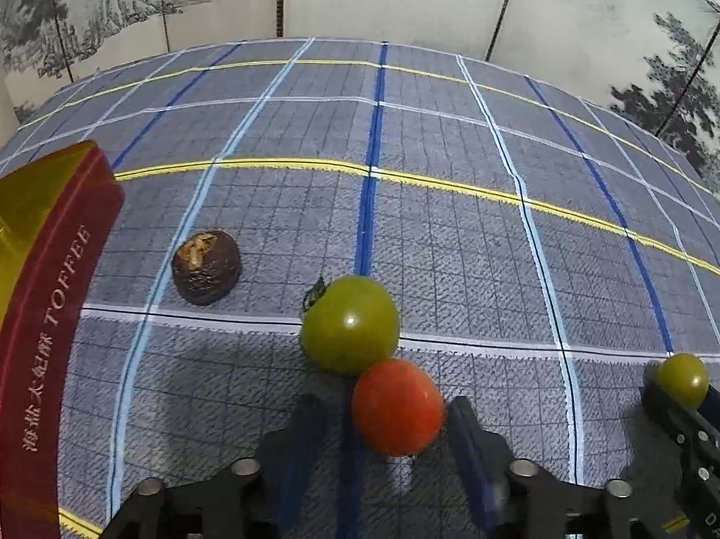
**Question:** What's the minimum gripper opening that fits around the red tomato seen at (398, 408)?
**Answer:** About 3 cm.

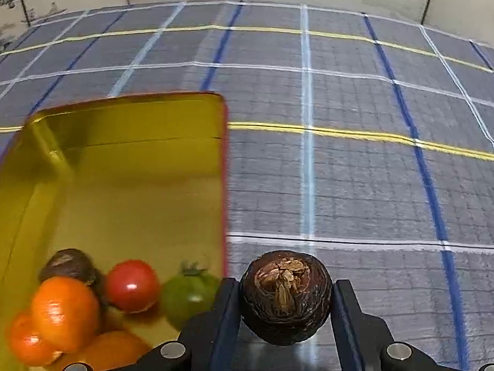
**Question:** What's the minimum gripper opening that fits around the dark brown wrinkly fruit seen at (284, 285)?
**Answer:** About 3 cm.

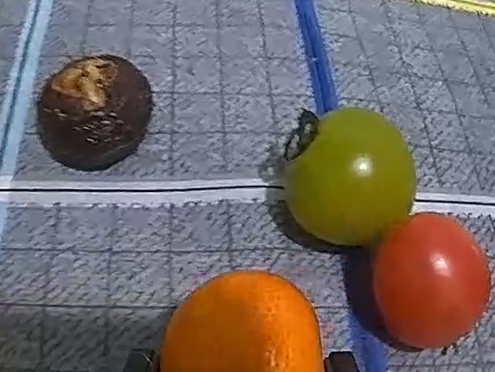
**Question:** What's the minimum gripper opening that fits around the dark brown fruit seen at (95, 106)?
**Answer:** About 3 cm.

